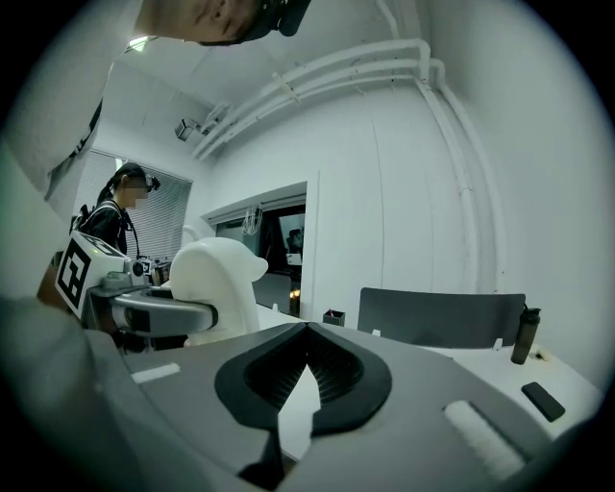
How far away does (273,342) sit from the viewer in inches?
2.96

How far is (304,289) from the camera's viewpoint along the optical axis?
39.63 inches

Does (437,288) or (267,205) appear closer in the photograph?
(437,288)

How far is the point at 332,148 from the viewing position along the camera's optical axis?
104.8 cm

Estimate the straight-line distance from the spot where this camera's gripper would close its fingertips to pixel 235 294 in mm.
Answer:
55

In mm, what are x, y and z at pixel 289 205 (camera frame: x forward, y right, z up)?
(1374, -177, 388)

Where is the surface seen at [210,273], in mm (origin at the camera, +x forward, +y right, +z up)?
(111, -84, -24)

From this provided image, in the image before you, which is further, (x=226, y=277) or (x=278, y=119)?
(x=278, y=119)

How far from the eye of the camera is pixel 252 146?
157.2 centimetres

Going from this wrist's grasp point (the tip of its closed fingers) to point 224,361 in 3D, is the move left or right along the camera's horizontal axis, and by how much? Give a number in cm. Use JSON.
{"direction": "left", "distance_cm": 2.9}

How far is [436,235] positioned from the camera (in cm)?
67.0

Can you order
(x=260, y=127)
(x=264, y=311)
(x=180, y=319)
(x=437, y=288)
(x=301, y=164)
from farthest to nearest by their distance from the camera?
(x=260, y=127), (x=301, y=164), (x=264, y=311), (x=437, y=288), (x=180, y=319)

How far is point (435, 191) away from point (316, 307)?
107.9cm

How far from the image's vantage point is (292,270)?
1.510 m

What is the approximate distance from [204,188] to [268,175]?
148.8cm

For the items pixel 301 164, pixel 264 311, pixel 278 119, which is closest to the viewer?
pixel 264 311

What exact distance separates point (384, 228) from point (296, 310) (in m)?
0.850

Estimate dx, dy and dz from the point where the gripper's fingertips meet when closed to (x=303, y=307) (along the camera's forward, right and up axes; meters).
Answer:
(0.887, -0.027, -0.391)

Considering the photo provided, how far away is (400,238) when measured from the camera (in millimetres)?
772

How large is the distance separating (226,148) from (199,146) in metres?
0.476

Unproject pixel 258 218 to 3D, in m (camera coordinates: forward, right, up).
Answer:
(1.589, -0.568, 0.301)

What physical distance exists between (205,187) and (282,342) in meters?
2.747

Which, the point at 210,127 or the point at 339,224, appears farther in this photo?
the point at 210,127

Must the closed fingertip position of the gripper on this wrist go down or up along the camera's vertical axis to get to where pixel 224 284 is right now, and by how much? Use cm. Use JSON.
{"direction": "up", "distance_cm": 1.9}

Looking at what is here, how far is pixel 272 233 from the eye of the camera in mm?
1669

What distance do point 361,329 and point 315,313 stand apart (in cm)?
42.6

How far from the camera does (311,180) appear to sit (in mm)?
1081
